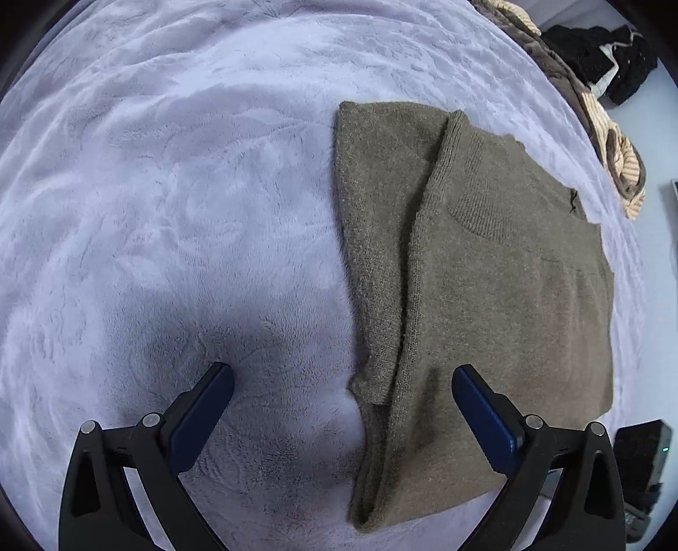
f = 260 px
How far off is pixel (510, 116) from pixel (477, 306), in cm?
I'd say 24.5 cm.

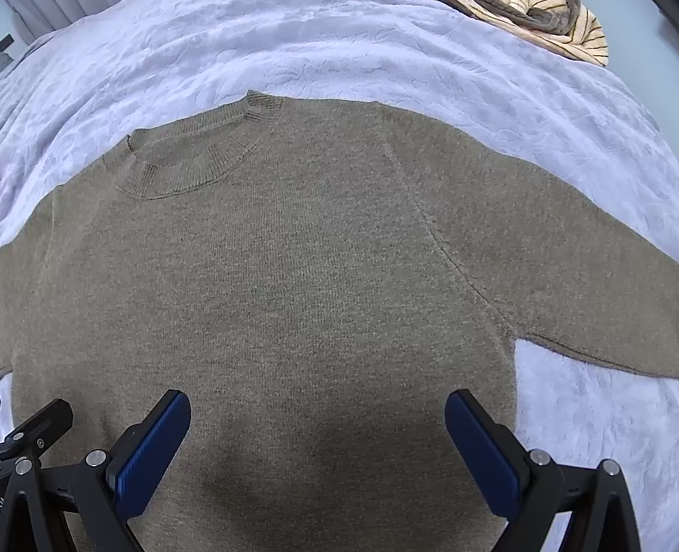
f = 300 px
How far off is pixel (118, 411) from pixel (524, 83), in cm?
I'd say 43.8 cm.

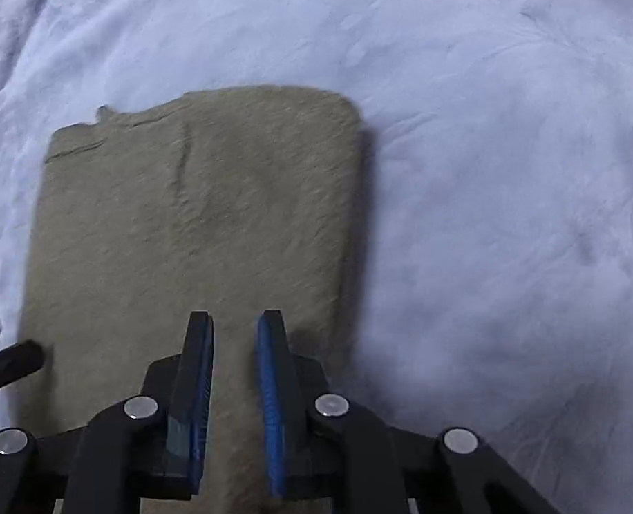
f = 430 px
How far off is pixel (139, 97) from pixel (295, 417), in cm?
I'd say 20.1 cm.

